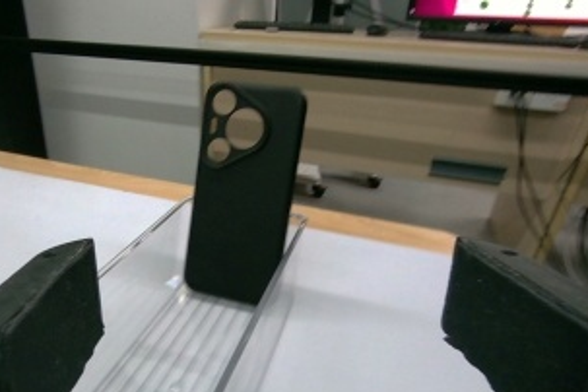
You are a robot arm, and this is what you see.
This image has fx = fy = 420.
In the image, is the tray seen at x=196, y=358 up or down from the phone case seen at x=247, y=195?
down
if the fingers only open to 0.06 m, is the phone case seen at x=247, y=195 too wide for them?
yes
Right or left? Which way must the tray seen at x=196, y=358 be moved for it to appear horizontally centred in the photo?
right
